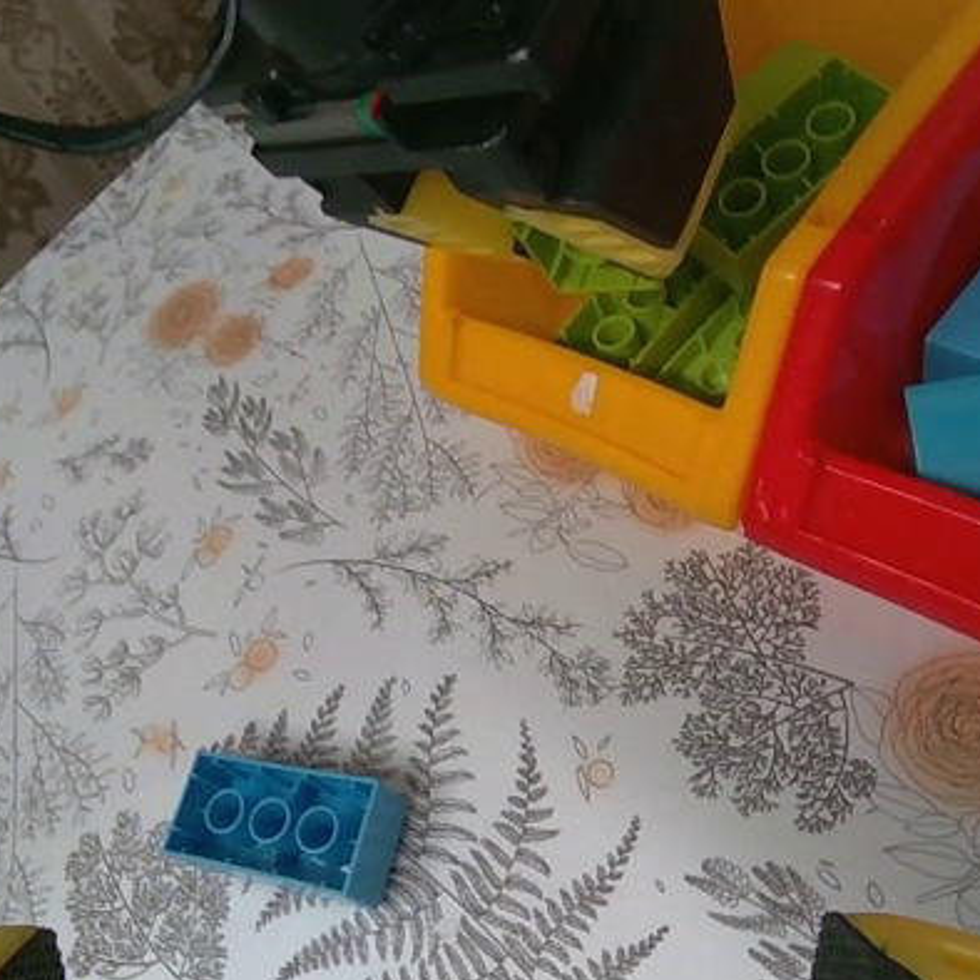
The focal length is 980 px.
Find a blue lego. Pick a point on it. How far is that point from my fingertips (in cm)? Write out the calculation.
Where the fingertips would meet: pixel (440, 966), depth ≈ 9.3 cm
Blue lego: pixel (317, 832), depth ≈ 26.9 cm
Forward = object depth − fingertip depth = 26.9 − 9.3 = 17.6 cm
Right of the fingertips ≈ -3.2 cm
Down from the fingertips ≈ 3.0 cm
Straight-line distance = √(forward² + right² + down²) = √(17.6² + (-3.2)² + 3.0²) = 18.1 cm
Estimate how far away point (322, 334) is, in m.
0.40
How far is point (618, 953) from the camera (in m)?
0.24
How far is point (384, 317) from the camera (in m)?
0.38
